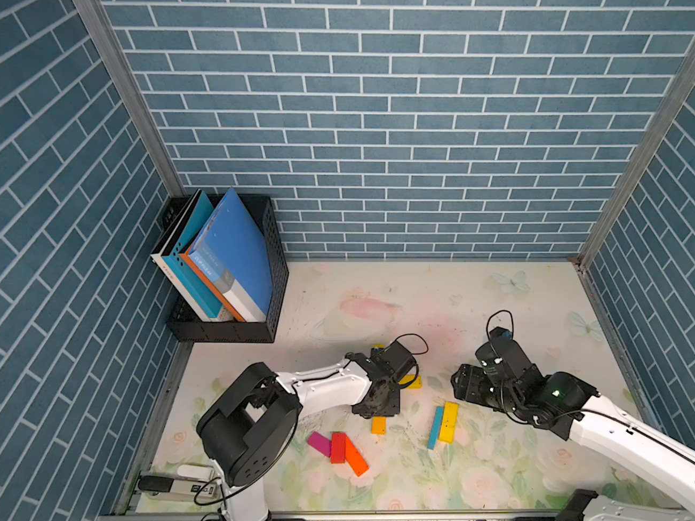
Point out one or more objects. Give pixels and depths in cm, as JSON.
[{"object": "teal long block", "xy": [437, 421], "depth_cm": 87.7}, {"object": "magenta block", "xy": [316, 441], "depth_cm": 87.2}, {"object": "red block", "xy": [338, 450], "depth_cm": 84.3}, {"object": "black mesh file basket", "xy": [184, 321], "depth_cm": 105.3}, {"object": "teal book", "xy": [168, 254], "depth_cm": 81.5}, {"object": "blue book", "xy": [233, 246], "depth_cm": 98.1}]
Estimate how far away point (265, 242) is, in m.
0.985
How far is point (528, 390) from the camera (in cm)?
59.2
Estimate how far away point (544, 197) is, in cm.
110.2
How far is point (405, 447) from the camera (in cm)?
87.2
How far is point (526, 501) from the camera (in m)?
0.806
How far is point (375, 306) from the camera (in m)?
1.126
